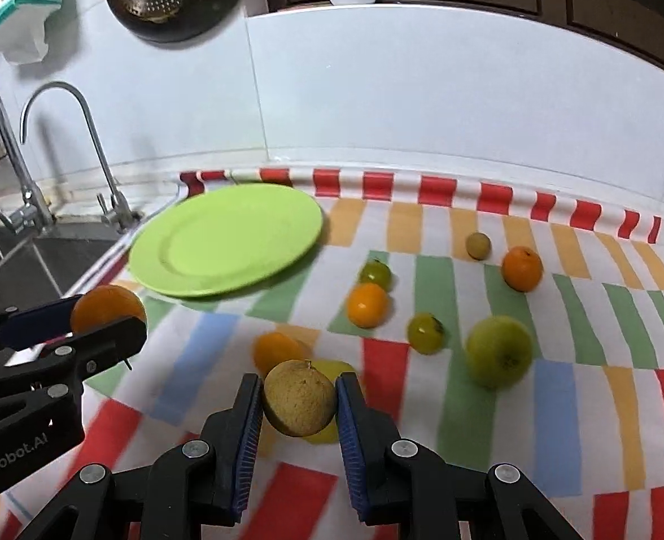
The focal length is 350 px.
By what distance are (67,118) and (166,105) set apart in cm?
25.8

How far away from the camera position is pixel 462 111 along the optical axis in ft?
1.194

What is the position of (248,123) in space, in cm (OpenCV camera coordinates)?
(-11.0, -20.1, 43.6)

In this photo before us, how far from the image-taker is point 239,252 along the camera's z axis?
35.7 centimetres

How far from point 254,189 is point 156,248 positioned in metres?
0.152

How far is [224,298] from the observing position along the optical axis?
0.999 feet

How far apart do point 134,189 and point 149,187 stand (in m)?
0.039

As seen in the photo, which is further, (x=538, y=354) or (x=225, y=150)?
(x=225, y=150)

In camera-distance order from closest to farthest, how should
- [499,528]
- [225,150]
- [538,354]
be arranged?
[499,528] → [538,354] → [225,150]

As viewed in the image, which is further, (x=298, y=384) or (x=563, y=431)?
(x=563, y=431)

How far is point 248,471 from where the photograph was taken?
7.5 centimetres

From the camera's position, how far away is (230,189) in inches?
17.78

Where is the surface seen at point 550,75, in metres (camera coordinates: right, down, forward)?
(0.261, -0.228, 0.300)

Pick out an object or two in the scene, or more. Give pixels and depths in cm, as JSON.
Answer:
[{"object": "small brownish-yellow fruit", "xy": [300, 397], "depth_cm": 10.3}, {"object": "orange", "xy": [108, 306], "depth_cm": 13.6}]

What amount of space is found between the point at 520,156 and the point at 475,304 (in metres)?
0.225

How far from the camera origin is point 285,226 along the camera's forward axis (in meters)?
0.384

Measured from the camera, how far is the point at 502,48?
11.85 inches

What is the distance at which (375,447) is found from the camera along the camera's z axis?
0.075 meters
